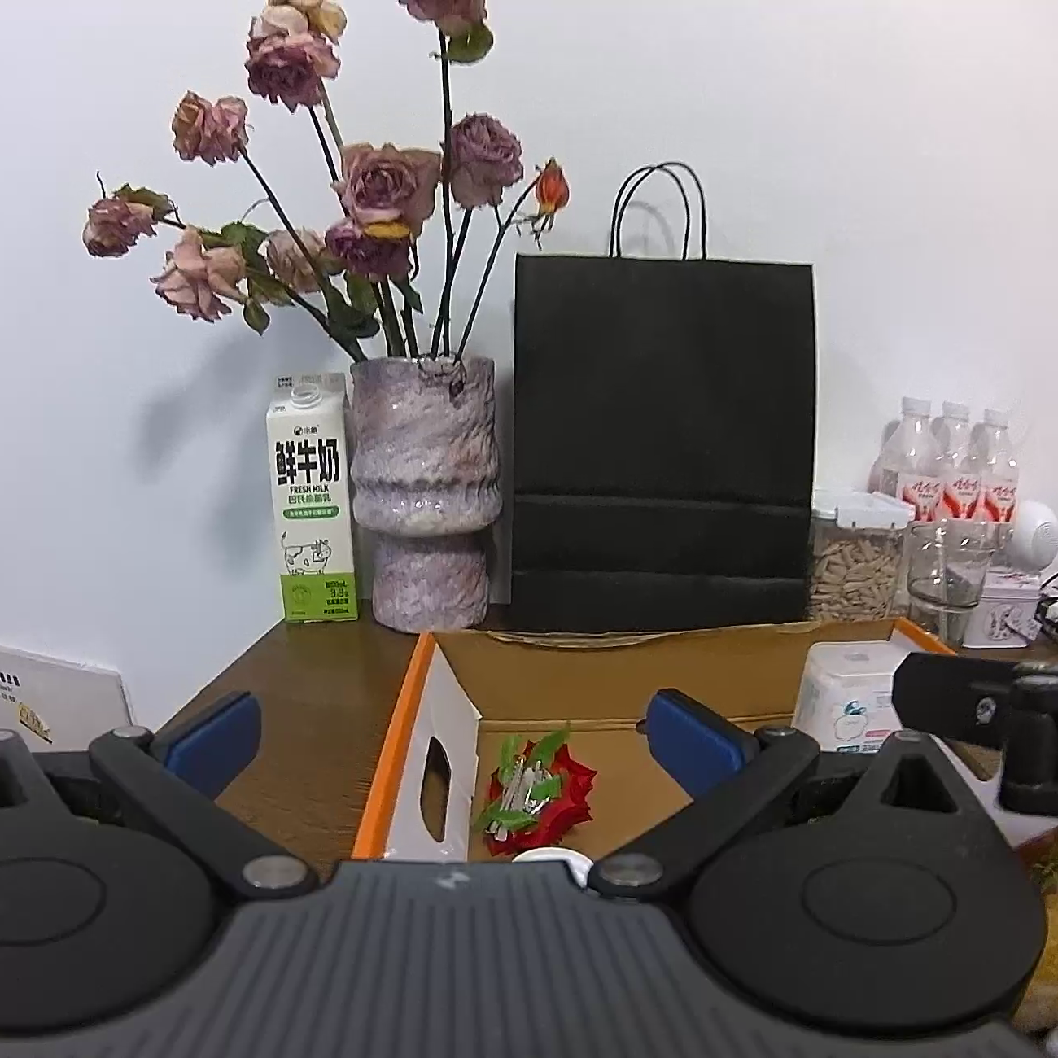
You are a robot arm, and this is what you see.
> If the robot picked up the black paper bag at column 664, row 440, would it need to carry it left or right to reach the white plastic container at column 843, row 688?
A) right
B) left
A) right
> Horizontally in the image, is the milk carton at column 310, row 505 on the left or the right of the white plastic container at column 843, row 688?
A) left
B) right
A) left
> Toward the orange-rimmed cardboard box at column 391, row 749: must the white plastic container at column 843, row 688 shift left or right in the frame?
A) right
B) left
B) left
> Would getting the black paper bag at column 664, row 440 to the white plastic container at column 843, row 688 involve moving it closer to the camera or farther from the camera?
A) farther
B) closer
B) closer
